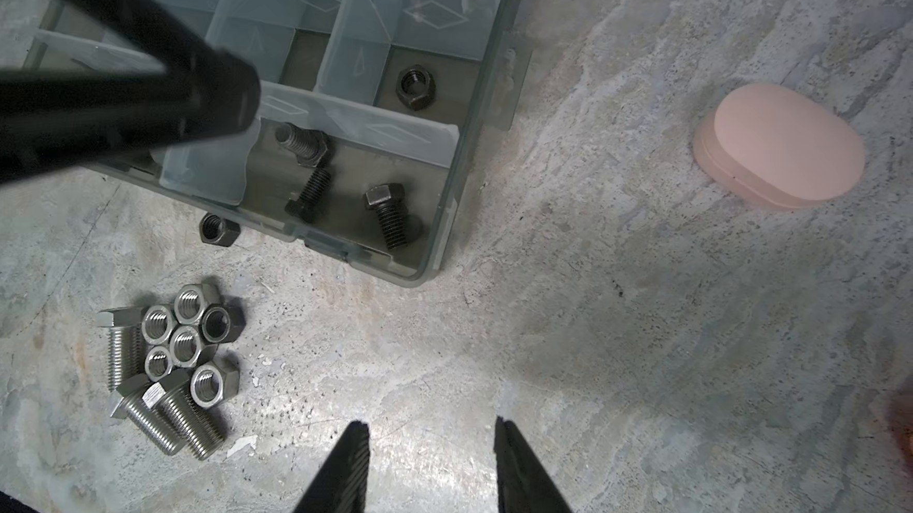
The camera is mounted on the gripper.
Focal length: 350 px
> Suppose the planner flips the frame vertically. Which side, right or left, holds the pink puck?
right
> With y measured upward from the image's bottom edge, which of the pink puck or the lone black nut near [218, 229] comes first when sorting by y descending?
the pink puck
> If the camera's view of one object were obstructed by the other after lining them up, which would be getting obstructed, the pink puck or the lone black nut near [218, 229]?
the lone black nut
> Hit the pink puck from its left side, as seen in the image: would it move toward the picture's middle?
no
> Going by the picture, should the lone black nut near [218, 229] be shifted right or left to make it less off-centre?
right
